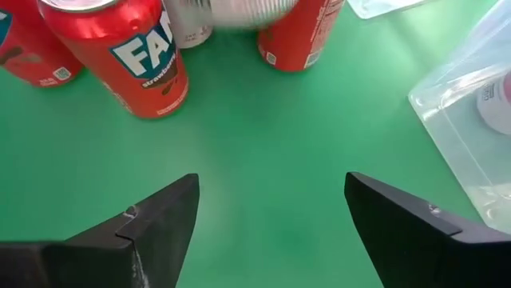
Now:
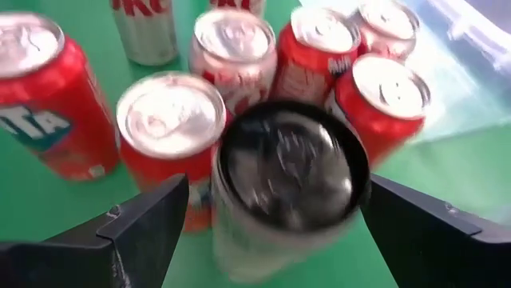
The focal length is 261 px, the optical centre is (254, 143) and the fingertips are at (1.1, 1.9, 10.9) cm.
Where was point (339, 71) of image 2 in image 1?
out of view
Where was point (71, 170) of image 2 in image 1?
[35, 73]
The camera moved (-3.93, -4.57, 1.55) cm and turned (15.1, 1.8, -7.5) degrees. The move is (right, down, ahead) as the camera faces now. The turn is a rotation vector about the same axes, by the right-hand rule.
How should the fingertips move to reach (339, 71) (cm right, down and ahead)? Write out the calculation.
In image 1: out of view, so can't triangulate
Depth ≈ 19.4 cm
Right of the camera = (x − centre x) × depth ÷ focal length = (339 − 254) × 19.4 ÷ 261 = 6.3 cm
Down from the camera = (y − centre y) × depth ÷ focal length = (71 − 143) × 19.4 ÷ 261 = -5.4 cm
From the fingertips = (right, down, depth) − fingertips = (6.3, -5.4, 19.4) − (1.1, 1.9, 10.9) = (5.2, -7.3, 8.5) cm
Between the fingers? no
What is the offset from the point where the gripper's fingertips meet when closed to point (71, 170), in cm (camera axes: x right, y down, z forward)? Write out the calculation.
In image 1: (35, 73)
Lens distortion: small
With the camera's turn undone = (35, 73) rotated by (-15.1, -1.8, 7.5) degrees = (38, 115)
Parallax in y = 115 − 170 = -55 px
Pixels from centre = 115 − 143 = -28 px
Depth = (focal length × move down − pixels from centre × move ahead) ÷ parallax = (261 × (-4.57) − (-28) × 1.55) ÷ (-55) = (-1192.77 − (-43.4)) ÷ (-55) = -1149.37 ÷ (-55) = 20.9 cm
Right of the camera ≈ -14.9 cm
Down from the camera ≈ 2.1 cm
From the fingertips = (right, down, depth) − fingertips = (-14.9, 2.1, 20.9) − (1.1, 1.9, 10.9) = (-16.0, 0.2, 10.0) cm
Between the fingers? no
